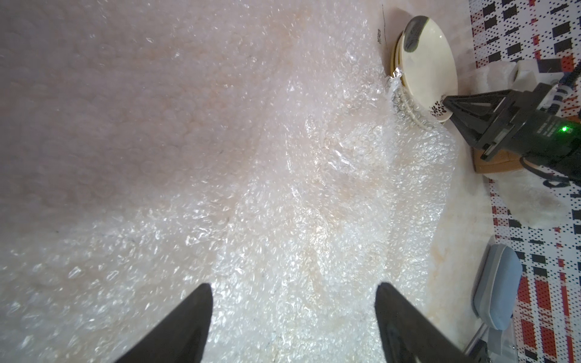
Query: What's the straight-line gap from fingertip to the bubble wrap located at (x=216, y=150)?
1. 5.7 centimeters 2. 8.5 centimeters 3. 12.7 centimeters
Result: 3
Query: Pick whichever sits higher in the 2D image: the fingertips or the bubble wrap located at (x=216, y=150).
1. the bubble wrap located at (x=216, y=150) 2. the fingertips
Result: 1
